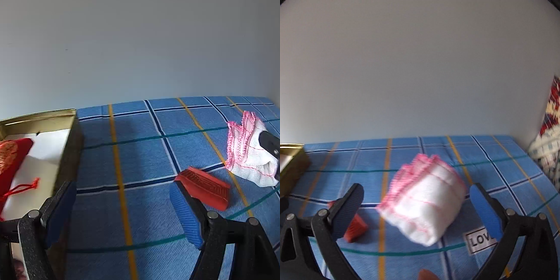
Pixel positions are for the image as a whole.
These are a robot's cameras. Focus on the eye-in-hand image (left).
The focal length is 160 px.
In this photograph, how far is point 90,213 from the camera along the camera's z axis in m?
0.159

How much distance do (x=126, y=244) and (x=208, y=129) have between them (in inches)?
9.20

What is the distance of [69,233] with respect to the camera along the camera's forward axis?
5.43 inches

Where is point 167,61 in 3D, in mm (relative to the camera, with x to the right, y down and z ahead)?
(60, -162, 294)

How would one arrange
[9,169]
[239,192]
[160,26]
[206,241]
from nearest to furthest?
1. [206,241]
2. [9,169]
3. [239,192]
4. [160,26]

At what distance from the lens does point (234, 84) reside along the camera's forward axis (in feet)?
1.192

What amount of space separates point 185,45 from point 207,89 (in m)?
0.133

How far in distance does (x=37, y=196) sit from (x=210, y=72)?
0.409 m

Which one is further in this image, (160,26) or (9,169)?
(160,26)

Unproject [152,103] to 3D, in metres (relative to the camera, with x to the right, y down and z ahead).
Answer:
(0.027, -0.079, 0.330)

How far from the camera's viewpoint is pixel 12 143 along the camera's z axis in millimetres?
142

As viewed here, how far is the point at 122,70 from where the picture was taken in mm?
288

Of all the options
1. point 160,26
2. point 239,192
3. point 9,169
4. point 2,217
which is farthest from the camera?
point 160,26

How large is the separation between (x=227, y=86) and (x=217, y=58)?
0.305ft

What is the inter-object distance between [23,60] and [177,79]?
0.332 metres

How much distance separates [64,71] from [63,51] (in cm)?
4.1

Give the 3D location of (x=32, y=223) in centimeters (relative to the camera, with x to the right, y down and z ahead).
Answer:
(-5.1, 4.2, 5.4)

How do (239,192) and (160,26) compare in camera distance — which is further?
(160,26)

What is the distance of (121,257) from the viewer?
0.124 meters

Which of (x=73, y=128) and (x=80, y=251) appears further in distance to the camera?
(x=73, y=128)

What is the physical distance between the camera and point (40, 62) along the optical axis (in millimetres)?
229

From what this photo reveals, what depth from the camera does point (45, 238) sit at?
0.053 m

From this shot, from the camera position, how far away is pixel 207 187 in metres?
0.171
